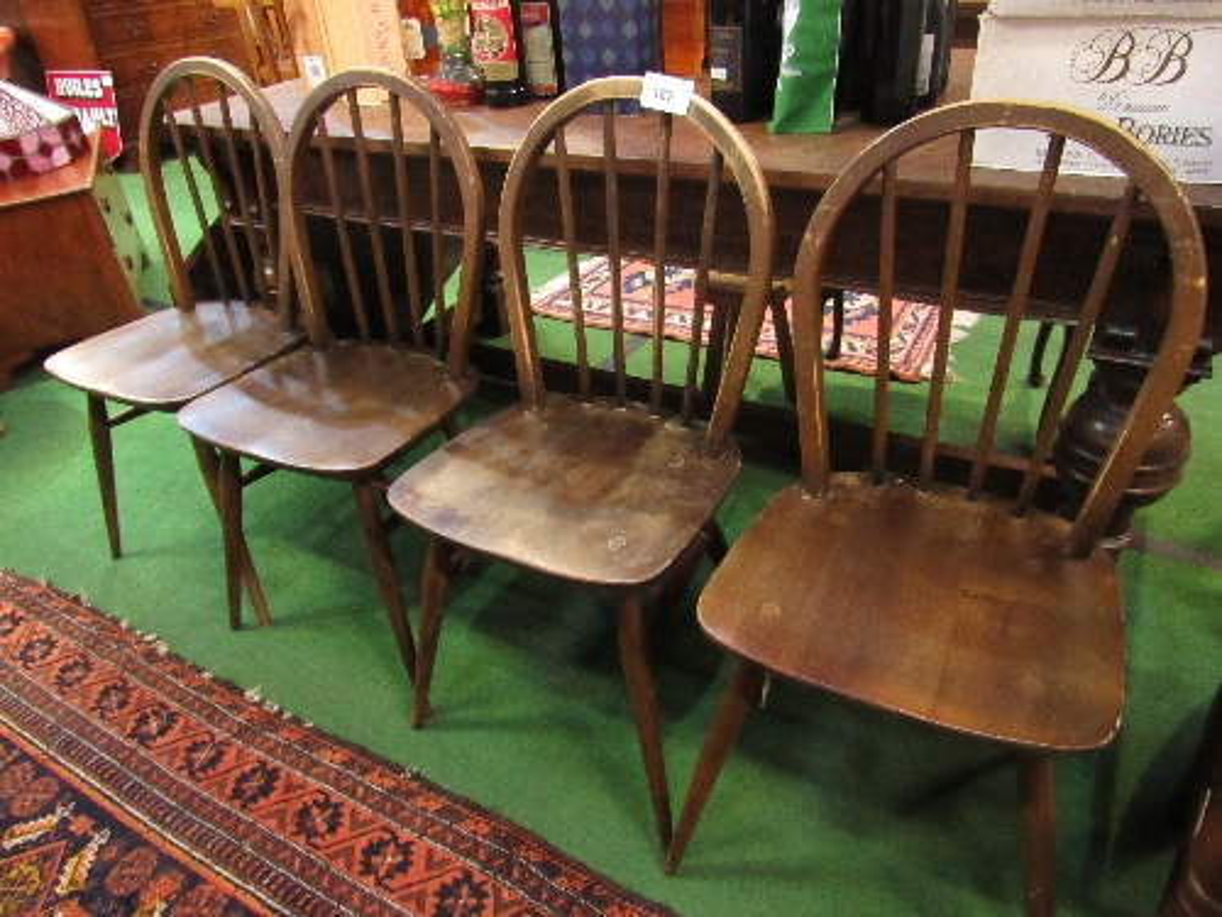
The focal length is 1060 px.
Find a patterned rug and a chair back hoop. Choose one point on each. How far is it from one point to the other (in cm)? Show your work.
Patterned rug: pixel (683, 311), depth ≈ 246.4 cm
Chair back hoop: pixel (1059, 133), depth ≈ 94.4 cm
Gap in the image plane ≈ 23.8 cm
Depth gap = 246.4 - 94.4 = 152.0 cm
Total distance = sqrt(gap in the image plane^2 + depth gap^2) = sqrt(23.8^2 + 152.0^2) = 153.9 cm
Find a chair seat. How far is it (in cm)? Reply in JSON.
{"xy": [929, 612], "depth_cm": 98.7}
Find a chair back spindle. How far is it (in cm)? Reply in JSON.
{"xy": [609, 235], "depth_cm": 119.7}
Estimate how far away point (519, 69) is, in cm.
148.4
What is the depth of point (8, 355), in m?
2.30
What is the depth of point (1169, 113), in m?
0.98
